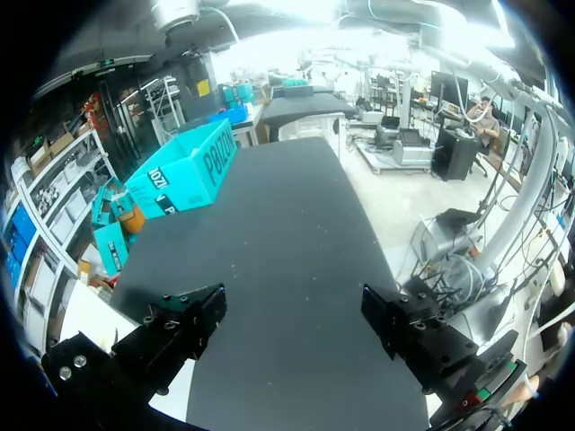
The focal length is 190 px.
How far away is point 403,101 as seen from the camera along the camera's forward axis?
4.920 feet

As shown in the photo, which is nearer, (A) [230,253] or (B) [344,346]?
(B) [344,346]

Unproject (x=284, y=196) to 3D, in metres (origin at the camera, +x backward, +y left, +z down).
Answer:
(-0.487, 0.023, -0.065)

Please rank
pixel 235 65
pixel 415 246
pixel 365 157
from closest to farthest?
pixel 415 246 → pixel 365 157 → pixel 235 65

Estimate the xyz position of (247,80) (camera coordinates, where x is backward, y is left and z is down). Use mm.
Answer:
(-4140, 1281, -3963)

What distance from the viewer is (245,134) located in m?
1.47

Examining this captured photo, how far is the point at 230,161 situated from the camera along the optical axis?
26.63 inches

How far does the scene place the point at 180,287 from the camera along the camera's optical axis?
32.5 cm

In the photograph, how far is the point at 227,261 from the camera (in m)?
0.36

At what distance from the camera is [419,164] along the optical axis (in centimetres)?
166.3

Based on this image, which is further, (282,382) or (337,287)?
(337,287)

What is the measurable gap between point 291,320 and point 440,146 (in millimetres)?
2240

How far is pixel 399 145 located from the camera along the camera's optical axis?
1.62m

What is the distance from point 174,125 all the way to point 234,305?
4081mm

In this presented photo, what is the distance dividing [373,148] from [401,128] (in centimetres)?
51.5

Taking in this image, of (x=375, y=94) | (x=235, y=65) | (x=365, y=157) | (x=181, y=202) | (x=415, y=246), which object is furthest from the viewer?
(x=235, y=65)

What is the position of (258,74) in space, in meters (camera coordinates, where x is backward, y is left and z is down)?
(-4.065, 0.970, -4.080)

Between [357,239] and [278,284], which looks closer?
[278,284]

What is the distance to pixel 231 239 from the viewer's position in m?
0.41

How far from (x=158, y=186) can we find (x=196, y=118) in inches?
59.14

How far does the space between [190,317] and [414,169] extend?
2227 mm

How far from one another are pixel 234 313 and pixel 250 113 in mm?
1650

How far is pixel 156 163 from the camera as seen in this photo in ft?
1.87
